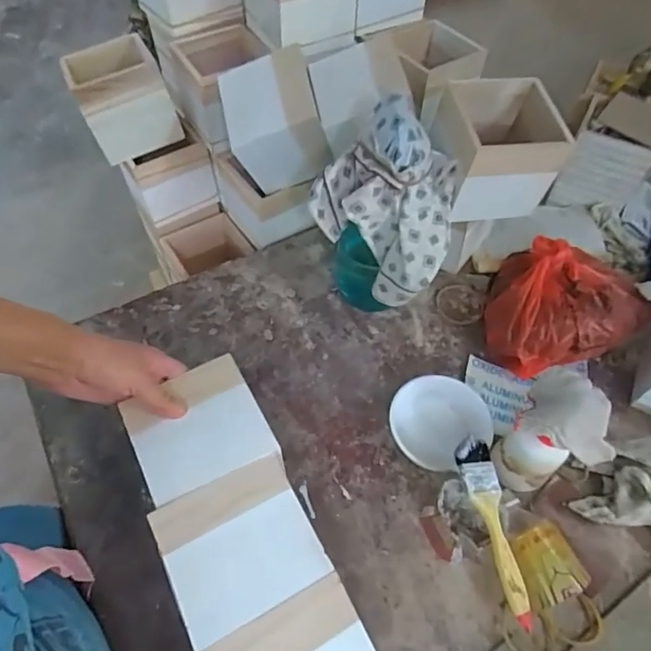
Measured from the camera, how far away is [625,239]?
2.359ft

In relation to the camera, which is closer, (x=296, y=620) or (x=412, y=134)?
(x=296, y=620)

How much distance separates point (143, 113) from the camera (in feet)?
2.32

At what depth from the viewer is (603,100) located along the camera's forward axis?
748 millimetres

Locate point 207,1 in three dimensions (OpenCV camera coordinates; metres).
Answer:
(-0.191, -0.523, 0.809)

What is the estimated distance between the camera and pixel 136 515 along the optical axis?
54.8 centimetres

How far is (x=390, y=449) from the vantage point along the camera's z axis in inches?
23.50

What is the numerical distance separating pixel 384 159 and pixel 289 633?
1.414ft

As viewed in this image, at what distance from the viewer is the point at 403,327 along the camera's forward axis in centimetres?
69.5

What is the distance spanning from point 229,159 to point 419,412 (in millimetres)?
468

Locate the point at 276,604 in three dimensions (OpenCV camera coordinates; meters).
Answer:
(-0.039, 0.224, 0.403)

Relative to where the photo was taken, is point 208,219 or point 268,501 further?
point 208,219

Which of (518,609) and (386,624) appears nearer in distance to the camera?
(518,609)

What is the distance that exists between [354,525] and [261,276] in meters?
0.37

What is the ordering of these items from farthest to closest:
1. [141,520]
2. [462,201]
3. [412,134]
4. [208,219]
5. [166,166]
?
[208,219] > [166,166] > [462,201] > [141,520] > [412,134]

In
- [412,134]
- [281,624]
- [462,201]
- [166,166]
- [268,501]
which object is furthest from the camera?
[166,166]

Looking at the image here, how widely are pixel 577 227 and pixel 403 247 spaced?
1.218ft

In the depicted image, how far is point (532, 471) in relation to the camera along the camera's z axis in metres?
0.53

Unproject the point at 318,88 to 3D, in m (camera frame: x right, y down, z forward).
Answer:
(-0.009, -0.340, 0.719)

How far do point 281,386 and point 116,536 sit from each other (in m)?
0.25

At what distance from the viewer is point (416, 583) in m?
0.52

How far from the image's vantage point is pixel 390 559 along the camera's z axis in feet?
1.75
